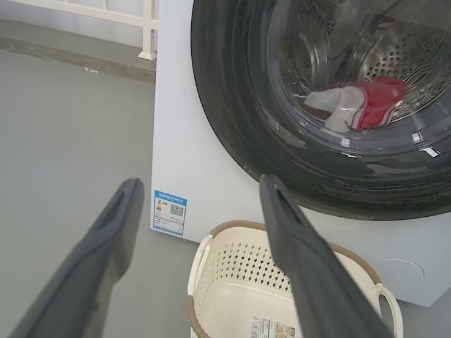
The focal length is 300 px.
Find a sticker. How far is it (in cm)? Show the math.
Position in the image: (168, 204)
Edge pixels: (154, 211), (185, 215)
Span in the image = sqrt((185 - 154)**2 + (215 - 211)**2) = 31 px
True span ~ 6.1 cm
Distance = focal length * true span / span in the image = 300 * 6.1 / 31 = 59.0 cm
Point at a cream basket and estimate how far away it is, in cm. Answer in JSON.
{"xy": [239, 288], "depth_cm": 55.1}
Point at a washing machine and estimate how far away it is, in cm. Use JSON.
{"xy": [446, 7], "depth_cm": 32.4}
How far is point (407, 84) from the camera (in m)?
0.410
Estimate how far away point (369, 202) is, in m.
0.400
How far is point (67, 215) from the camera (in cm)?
63.5
